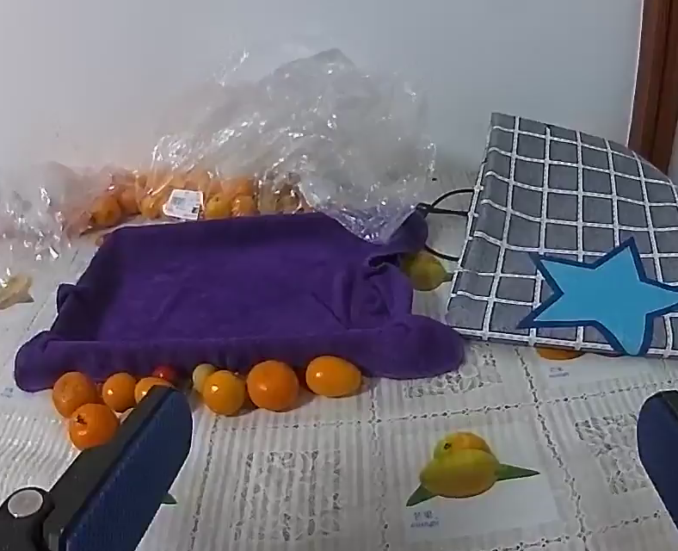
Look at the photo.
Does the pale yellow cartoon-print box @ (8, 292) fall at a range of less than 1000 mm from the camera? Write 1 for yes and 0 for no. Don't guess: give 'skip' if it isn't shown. skip
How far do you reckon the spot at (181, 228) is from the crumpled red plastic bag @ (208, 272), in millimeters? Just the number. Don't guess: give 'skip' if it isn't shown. skip
What depth does the camera see the spot at (215, 492) at, in millimeters? Just the number. 340
At which pixel can you see a blue star, and how far away, in millimeters? Don't guess: give 'skip' if it isn't shown. (613, 298), 423 mm
Are the camera and the spot at (489, 214) separated by more than 200 mm? Write 1 for yes and 0 for no. 1
How far back from the lens is the purple towel @ (240, 297), in millimeters? Just the number. Don't guess: give 'skip' if it isn't shown. 515
